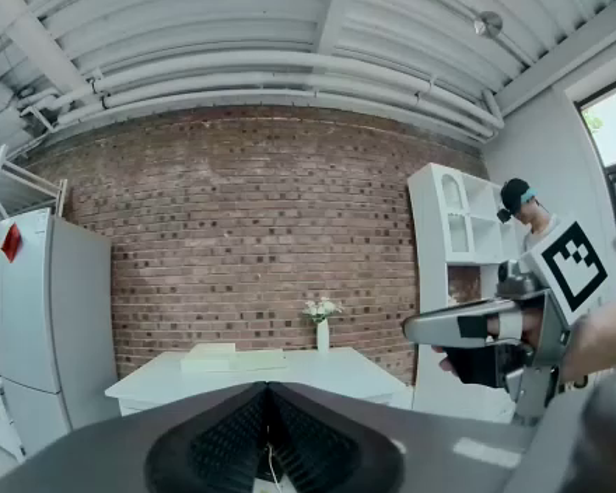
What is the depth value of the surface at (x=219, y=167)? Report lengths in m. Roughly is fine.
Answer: 1.37 metres
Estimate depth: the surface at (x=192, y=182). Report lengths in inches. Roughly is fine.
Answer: 51 inches
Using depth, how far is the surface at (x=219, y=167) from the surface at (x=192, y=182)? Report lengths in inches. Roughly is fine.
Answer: 8 inches
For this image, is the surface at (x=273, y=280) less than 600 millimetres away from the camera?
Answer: no
